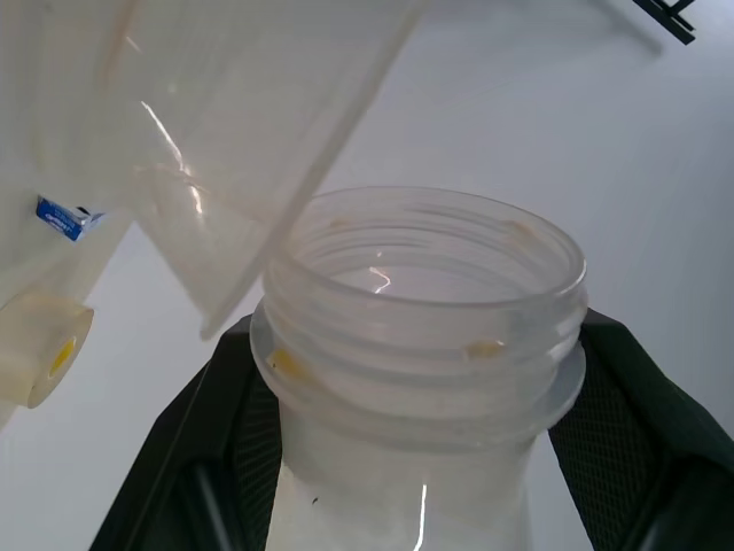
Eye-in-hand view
Query: Work out how far the surface at x=664, y=379 is from the camera's viewpoint.
Result: 6.7 cm
Query: Find the distance between the surface at x=37, y=224 and the camera.
Result: 38.6 cm
Query: Ranking the surface at x=571, y=400 and the surface at x=51, y=203 by distance from the camera, which comes out farther?
Result: The surface at x=51, y=203
Query: distance camera the surface at x=586, y=327
Result: 7.5 cm
Query: Estimate, in the real 3D scene, the distance from the surface at x=586, y=327 to the surface at x=37, y=224.
Result: 44.7 cm
Query: What's the camera depth reading for the surface at x=704, y=421?
Result: 6.2 cm
Query: Does the surface at x=596, y=481 sit beyond the 9 cm mark from the camera?
Result: No
